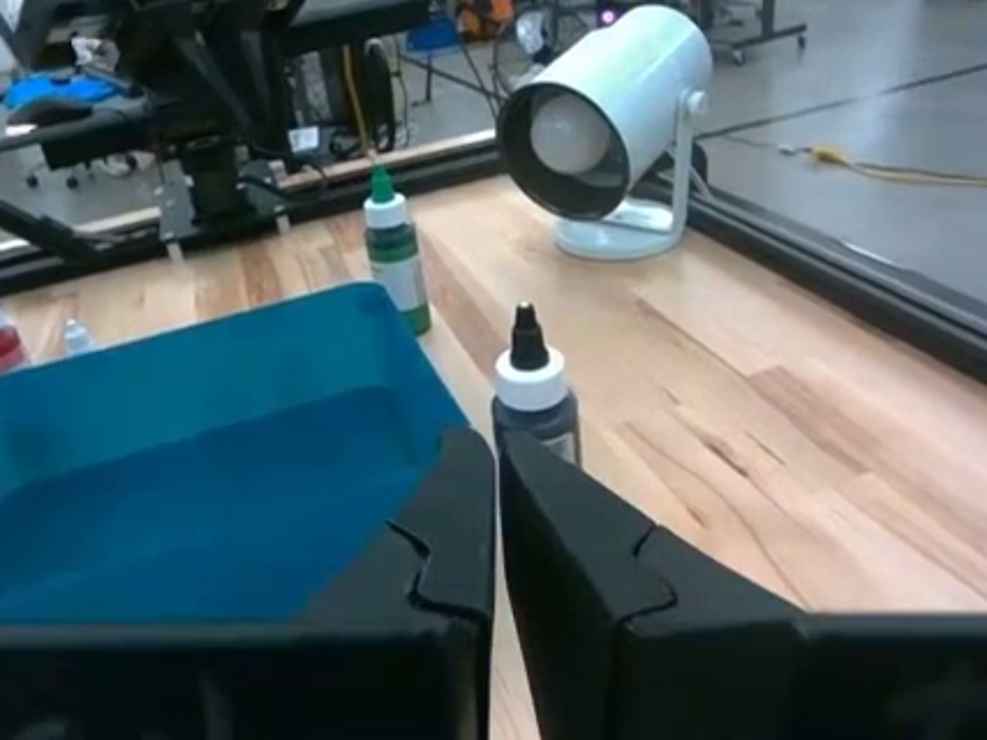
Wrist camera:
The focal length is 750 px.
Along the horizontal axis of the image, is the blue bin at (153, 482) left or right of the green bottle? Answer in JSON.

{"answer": "left"}

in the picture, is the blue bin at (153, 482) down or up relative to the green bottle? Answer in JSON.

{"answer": "down"}

